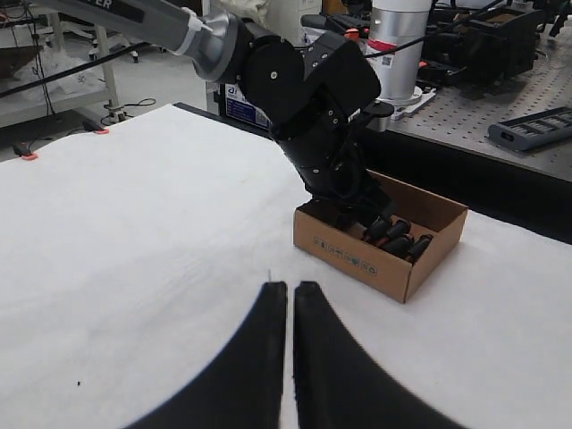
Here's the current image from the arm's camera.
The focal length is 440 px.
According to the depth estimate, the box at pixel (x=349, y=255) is 47.3 centimeters from the camera.
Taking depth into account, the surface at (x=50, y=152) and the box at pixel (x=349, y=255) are 53.4 centimeters apart.
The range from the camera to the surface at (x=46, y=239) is 52.4 centimeters.
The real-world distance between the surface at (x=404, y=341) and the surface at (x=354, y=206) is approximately 15.2 centimeters.
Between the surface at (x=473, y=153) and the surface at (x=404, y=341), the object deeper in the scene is the surface at (x=473, y=153).
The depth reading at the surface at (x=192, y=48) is 36.8 centimeters.
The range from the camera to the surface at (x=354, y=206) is 48.7 centimeters.
